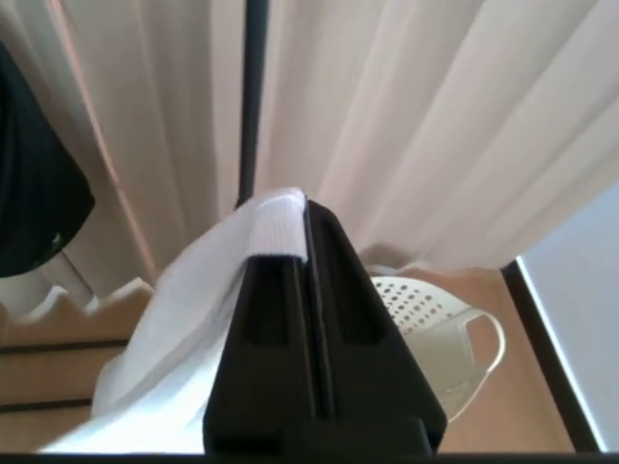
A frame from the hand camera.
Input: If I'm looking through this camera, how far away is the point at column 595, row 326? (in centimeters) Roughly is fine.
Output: 127cm
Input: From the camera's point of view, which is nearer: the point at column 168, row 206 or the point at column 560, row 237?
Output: the point at column 168, row 206
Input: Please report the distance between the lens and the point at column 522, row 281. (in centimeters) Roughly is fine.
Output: 154cm
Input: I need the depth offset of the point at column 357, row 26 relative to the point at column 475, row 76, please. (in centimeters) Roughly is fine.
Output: -13cm
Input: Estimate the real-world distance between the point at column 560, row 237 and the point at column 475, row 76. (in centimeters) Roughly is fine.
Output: 80cm
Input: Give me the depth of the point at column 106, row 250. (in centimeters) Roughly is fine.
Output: 112cm
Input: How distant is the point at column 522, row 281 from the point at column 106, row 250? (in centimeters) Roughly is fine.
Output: 137cm
